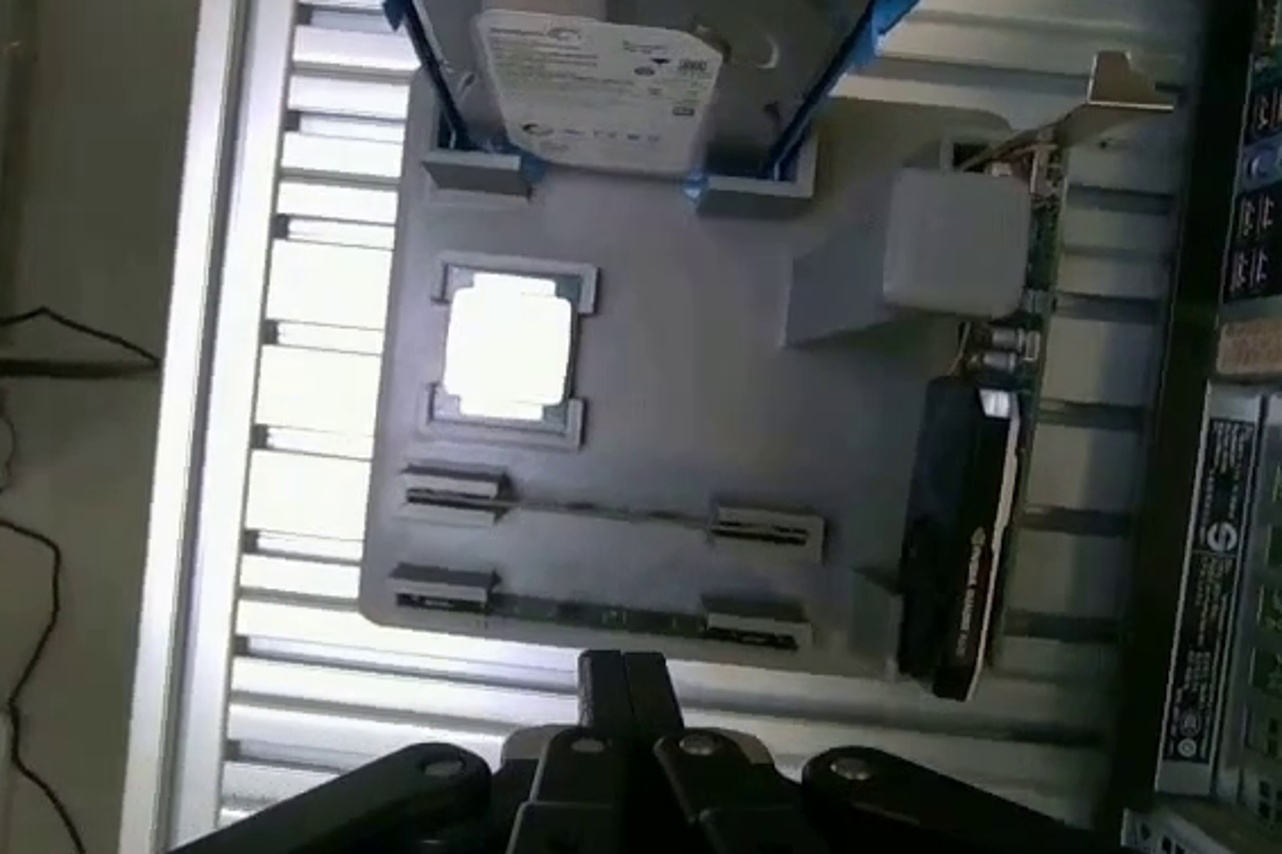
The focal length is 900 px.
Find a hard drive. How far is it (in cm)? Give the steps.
Pixel: (628, 41)
Edges: (389, 8), (889, 29)
Size in pixels = √((889 - 389)² + (29 - 8)²) = 500 px
Physical size ≈ 11.1 cm
Depth = focal length × physical size / size in pixels = 900 × 11.1 / 500 = 20.0 cm
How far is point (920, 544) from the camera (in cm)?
27.9
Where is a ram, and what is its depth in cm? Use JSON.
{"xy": [614, 515], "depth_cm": 31.5}
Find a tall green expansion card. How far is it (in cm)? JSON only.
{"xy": [977, 528], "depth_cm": 24.6}
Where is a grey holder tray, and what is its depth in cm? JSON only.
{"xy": [741, 372], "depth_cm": 31.9}
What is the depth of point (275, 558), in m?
0.335
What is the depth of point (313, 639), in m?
0.334
